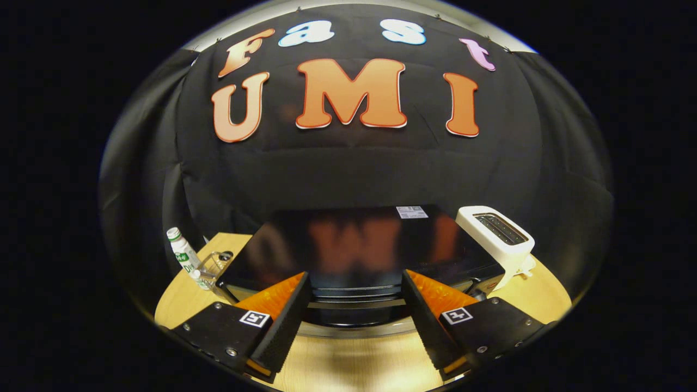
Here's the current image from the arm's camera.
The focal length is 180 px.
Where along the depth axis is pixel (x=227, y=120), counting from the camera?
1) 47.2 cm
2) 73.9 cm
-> 1) 47.2 cm
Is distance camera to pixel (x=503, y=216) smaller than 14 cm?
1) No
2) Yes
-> 1) No
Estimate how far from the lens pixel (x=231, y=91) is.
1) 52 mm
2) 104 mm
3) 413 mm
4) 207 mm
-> 3) 413 mm
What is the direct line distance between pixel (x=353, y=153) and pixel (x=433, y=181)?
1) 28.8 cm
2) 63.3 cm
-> 1) 28.8 cm
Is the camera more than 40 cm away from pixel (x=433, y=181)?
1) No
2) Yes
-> 2) Yes
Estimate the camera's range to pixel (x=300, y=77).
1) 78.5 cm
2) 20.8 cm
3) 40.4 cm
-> 3) 40.4 cm
